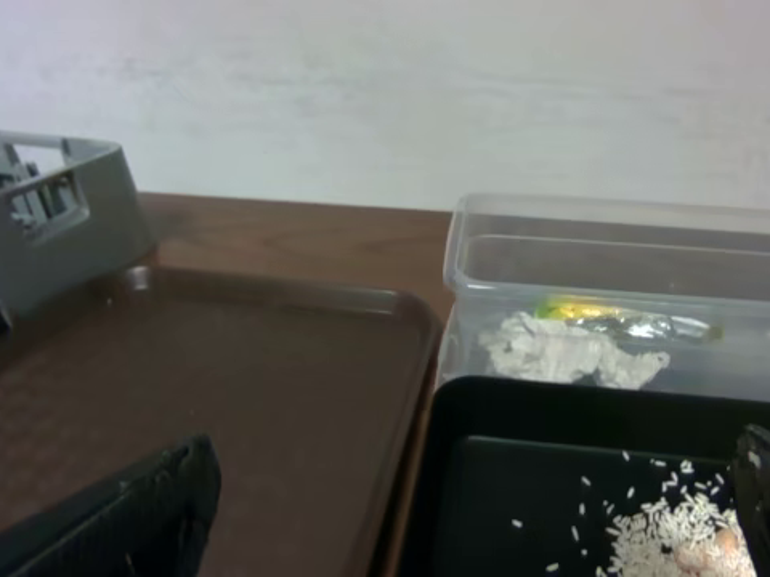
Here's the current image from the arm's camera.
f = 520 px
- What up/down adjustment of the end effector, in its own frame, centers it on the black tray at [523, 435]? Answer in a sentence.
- The up/down offset of the black tray at [523, 435] from the tool axis, in the gripper frame, is 5.6 inches down.
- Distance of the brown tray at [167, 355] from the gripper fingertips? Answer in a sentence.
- The brown tray at [167, 355] is 13.7 inches away.
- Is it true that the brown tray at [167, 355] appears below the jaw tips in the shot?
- No.
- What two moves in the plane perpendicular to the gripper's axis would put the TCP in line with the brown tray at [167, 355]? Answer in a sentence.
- Move the gripper 8.4 inches to the left and 5.0 inches down.
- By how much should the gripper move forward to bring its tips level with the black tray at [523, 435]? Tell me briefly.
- 7.0 inches ahead.
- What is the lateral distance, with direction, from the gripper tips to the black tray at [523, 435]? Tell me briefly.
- Close to 1.4 inches to the right.
